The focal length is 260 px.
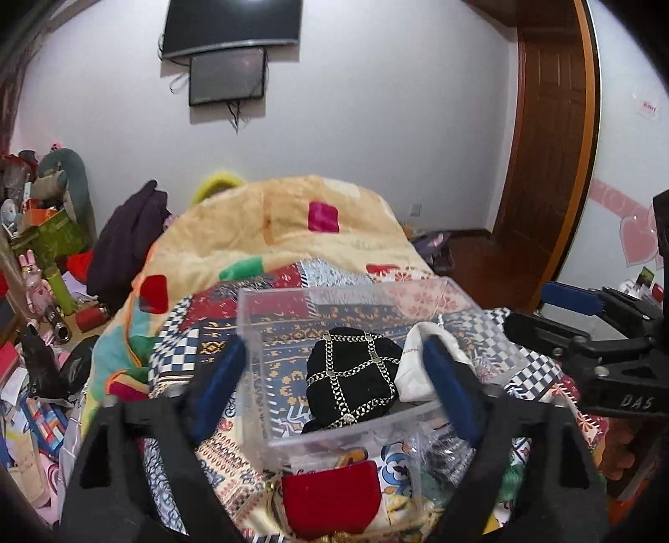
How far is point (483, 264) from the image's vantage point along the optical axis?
1.707 metres

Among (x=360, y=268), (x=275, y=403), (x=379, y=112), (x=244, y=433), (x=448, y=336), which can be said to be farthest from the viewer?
(x=379, y=112)

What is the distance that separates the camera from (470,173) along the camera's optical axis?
67.46 inches

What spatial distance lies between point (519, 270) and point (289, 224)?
1862mm

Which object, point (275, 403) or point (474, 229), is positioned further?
point (474, 229)

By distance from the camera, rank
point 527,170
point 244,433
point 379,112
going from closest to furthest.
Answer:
point 244,433 < point 379,112 < point 527,170

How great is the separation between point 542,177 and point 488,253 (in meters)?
0.795

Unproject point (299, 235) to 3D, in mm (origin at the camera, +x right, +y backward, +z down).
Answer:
(-85, -613, -83)

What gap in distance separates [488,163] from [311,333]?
212.7cm

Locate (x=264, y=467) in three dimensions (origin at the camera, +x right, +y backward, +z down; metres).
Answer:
(-0.058, -0.157, 0.160)

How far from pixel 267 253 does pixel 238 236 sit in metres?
0.100

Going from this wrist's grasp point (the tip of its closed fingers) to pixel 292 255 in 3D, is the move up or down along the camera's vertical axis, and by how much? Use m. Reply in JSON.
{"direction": "up", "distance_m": 0.064}

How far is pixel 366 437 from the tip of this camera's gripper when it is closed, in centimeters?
9.1

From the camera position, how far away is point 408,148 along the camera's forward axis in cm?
148.1

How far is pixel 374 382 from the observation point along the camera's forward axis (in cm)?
20.6

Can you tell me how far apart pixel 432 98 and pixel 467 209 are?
38.10 inches

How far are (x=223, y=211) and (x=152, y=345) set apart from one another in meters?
0.380

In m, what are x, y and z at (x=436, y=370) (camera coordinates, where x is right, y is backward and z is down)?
(0.041, -0.093, 0.041)

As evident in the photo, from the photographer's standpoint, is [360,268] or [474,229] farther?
[474,229]

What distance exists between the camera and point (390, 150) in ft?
4.791

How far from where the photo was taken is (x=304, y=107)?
1185mm

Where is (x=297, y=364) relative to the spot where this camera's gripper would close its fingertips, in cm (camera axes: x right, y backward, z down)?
(-4.0, -13.1, 6.7)

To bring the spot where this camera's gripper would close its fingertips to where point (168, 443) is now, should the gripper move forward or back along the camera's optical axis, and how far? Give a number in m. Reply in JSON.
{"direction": "back", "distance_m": 0.083}

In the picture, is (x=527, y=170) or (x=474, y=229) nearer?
(x=527, y=170)

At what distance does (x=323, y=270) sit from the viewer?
46.1 centimetres

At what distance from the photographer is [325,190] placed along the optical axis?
2.286 feet

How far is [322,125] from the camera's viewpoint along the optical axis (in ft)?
4.172
